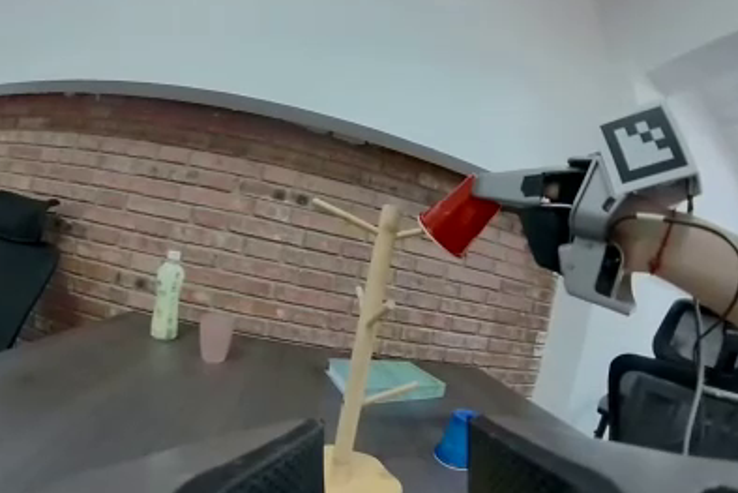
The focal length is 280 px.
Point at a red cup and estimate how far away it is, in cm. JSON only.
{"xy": [456, 214], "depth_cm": 27.3}
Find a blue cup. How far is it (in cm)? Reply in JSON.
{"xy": [456, 439], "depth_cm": 39.5}
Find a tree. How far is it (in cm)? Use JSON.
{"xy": [362, 360], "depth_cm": 28.9}
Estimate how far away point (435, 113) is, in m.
0.80
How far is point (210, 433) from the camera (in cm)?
33.1
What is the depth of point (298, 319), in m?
0.85
